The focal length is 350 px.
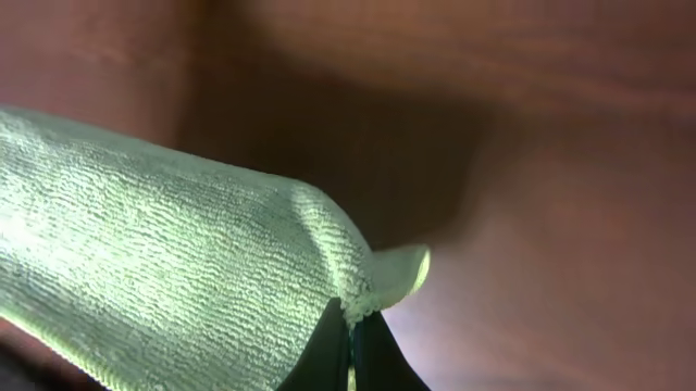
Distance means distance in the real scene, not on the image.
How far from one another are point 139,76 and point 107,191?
0.981 feet

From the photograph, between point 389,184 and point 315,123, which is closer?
point 389,184

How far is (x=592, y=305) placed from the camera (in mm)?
228

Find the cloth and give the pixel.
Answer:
[163, 250]

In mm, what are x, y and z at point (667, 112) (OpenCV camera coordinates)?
(201, -51, 218)

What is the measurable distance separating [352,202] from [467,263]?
10.0 centimetres

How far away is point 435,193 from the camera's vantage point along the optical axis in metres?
0.268

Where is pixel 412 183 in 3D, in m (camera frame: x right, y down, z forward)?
(0.053, -0.009, 0.275)

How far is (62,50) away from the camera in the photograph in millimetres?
447

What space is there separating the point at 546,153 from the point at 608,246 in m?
0.071

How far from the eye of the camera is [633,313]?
0.219 metres

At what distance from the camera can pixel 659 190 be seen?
0.218m

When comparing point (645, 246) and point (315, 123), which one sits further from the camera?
point (315, 123)

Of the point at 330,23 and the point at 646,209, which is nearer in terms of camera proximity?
the point at 646,209

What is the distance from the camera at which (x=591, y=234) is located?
23.0cm

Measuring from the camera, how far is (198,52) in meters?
0.362

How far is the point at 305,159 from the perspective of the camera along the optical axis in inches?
12.20

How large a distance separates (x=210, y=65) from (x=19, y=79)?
33.3cm
